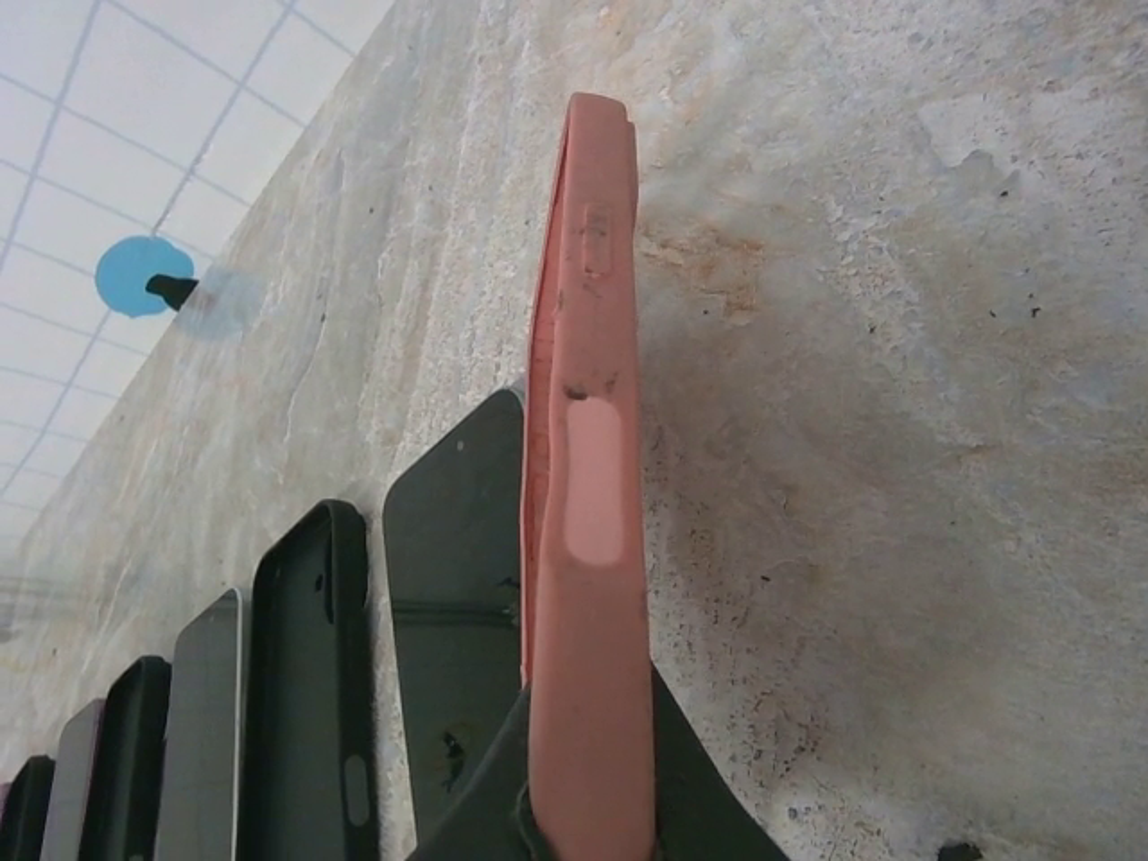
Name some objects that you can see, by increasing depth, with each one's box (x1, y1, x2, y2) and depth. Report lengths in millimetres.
black phone case: [382, 389, 524, 839], 198 mm
black phone case: [239, 500, 378, 861], 221 mm
black phone case: [156, 590, 246, 861], 266 mm
black phone case: [81, 657, 170, 861], 328 mm
black phone case: [41, 700, 104, 861], 382 mm

